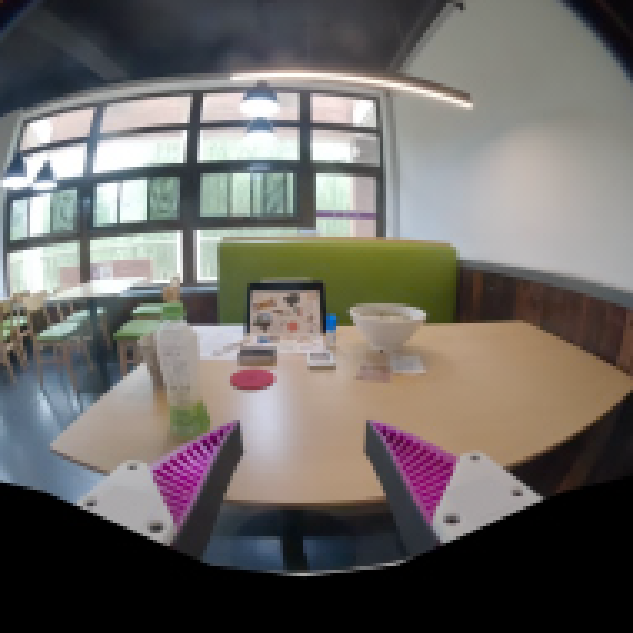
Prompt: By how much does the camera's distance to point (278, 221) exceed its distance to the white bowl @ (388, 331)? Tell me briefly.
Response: About 252.0 centimeters.

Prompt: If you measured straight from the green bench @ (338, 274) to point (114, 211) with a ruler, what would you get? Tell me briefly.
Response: Looks like 299.3 centimeters.

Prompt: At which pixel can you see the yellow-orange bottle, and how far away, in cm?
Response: I can't find the yellow-orange bottle in this picture.

